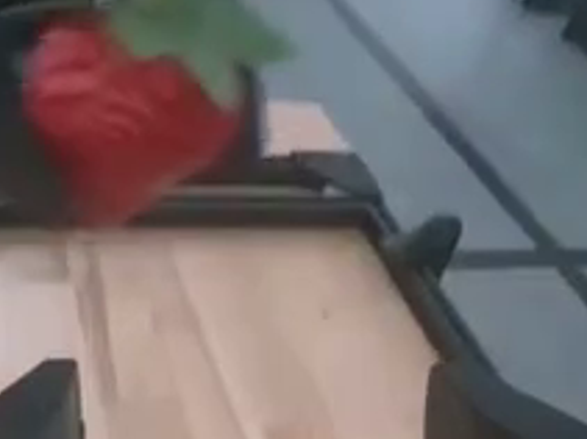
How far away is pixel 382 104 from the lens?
2.804m

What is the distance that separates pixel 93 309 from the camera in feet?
1.894

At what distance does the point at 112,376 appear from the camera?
53.7 centimetres

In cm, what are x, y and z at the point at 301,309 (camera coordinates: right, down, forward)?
(0.3, 6.3, 63.4)

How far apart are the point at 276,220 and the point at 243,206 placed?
0.100 feet

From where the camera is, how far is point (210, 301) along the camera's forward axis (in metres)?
0.616

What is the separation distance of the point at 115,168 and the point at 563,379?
77.57 inches

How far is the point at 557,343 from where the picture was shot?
2078 millimetres

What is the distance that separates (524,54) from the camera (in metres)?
3.397

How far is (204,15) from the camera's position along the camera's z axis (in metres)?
0.131

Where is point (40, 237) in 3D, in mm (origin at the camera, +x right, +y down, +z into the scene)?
(-180, 13, 623)

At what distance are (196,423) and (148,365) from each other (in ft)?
0.169

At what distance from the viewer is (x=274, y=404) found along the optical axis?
55.5 centimetres

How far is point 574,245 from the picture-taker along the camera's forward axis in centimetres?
242.8

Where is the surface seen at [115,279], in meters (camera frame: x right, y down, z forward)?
(-0.123, 0.041, 0.609)
